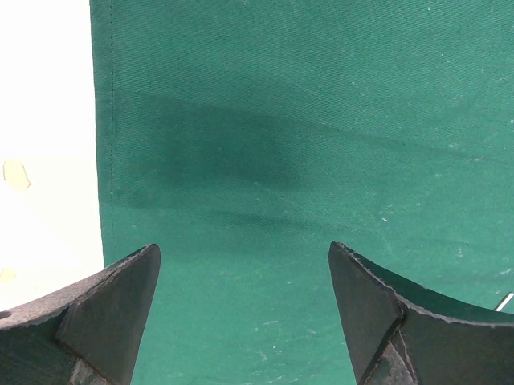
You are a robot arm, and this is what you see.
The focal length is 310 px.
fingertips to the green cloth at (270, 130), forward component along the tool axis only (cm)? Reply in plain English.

The remaining forward travel before the fingers are even with the green cloth at (270, 130) is 4.5cm.

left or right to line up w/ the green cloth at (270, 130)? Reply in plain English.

To grasp the green cloth at (270, 130), the jaws have to slide right.

